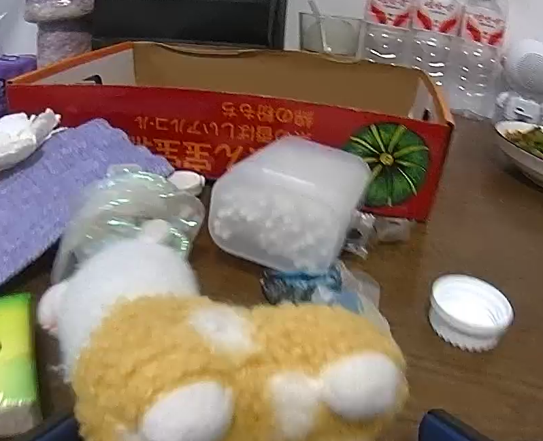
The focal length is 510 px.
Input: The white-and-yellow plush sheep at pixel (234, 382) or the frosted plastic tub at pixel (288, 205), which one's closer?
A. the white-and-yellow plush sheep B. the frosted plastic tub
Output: A
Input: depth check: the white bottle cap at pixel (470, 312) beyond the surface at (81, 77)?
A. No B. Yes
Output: A
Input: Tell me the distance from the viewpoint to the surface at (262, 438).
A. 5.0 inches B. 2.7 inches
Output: A
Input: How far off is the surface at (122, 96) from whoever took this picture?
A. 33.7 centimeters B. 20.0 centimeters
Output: A
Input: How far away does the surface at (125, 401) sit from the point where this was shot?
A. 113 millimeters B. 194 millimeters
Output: A
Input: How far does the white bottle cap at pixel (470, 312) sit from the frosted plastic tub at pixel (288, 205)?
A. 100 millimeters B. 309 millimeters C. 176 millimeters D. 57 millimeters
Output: A
